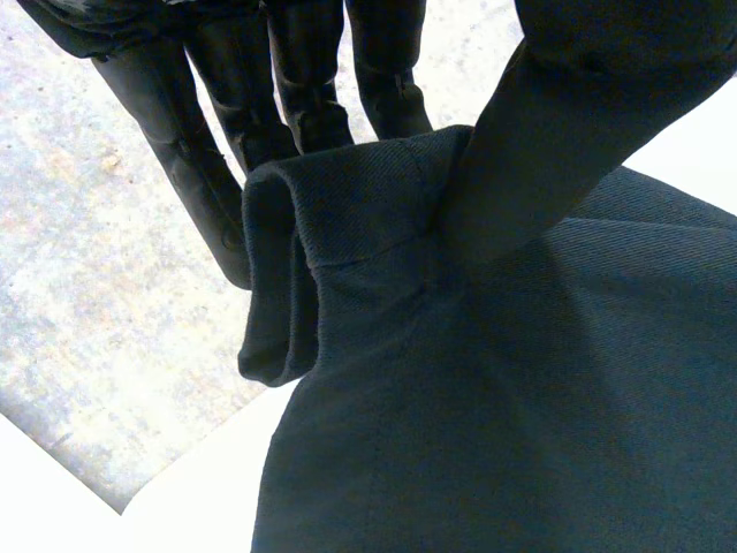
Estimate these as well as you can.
[INFO] the spot at x=84, y=179 distance from lens (centimeters): 60.5
[INFO] the spot at x=88, y=386 observed depth (centimeters): 64.7
[INFO] depth reading for the spot at x=213, y=309 (centimeters): 69.3
[INFO] nearest pick (the spot at x=166, y=415, the spot at x=690, y=179): spot at x=690, y=179
[INFO] camera-to-spot at x=93, y=213 distance (centimeters): 61.6
